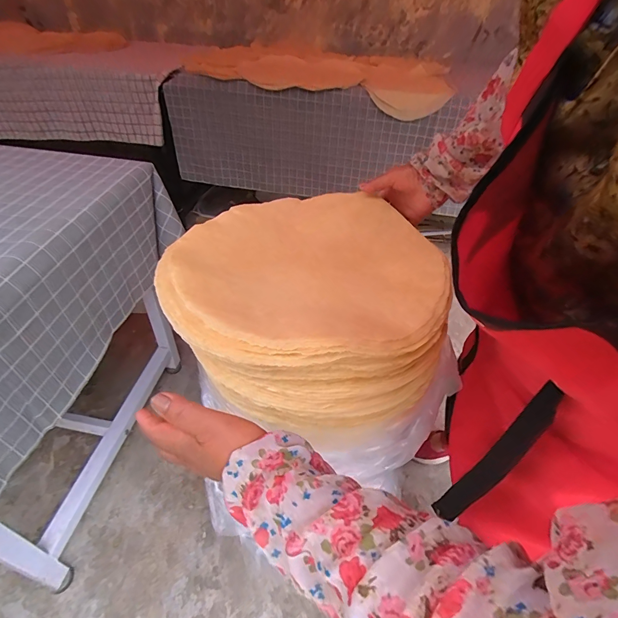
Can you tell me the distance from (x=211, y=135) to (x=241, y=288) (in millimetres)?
1313

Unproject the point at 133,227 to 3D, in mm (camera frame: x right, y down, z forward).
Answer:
(-374, -174, 770)

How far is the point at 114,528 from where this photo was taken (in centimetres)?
93.2

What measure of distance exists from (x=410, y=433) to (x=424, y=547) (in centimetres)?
32.0

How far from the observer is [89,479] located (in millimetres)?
882

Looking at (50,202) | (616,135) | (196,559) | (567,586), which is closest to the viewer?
(567,586)

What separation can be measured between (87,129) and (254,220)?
1517 millimetres

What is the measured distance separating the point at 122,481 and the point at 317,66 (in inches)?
73.80

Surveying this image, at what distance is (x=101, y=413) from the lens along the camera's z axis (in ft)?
3.725

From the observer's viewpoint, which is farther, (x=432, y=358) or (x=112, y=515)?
(x=112, y=515)

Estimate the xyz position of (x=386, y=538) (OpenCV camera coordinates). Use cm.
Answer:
(4.7, 13.7, 21.6)

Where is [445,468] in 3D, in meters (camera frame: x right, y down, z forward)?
(0.401, 0.466, 1.057)

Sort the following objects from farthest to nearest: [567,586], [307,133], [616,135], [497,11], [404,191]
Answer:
[497,11]
[307,133]
[404,191]
[616,135]
[567,586]

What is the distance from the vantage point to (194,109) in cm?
145.5

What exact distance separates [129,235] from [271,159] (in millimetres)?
954

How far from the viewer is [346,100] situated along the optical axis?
4.521 feet

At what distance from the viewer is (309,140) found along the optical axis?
1480 millimetres

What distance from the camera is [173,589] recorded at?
33.01 inches

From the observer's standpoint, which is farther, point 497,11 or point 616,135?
point 497,11

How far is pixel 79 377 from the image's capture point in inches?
26.40

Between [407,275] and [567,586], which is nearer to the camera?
[567,586]

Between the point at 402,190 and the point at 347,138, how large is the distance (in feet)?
3.371

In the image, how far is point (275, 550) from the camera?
262 millimetres
